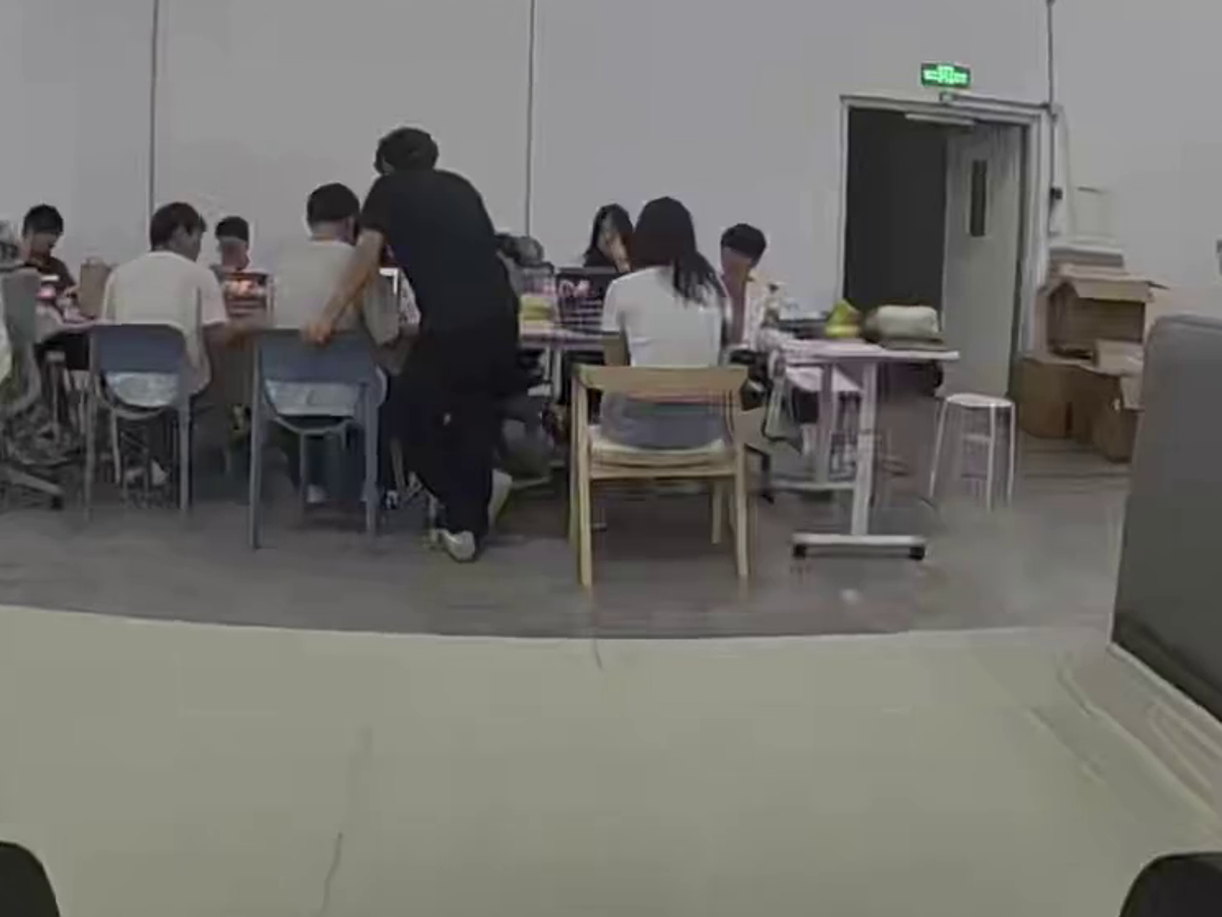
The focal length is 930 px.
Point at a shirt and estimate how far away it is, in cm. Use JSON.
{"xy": [436, 222], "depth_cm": 292.5}
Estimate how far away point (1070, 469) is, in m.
4.747
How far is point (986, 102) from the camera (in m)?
5.867
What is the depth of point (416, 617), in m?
2.642
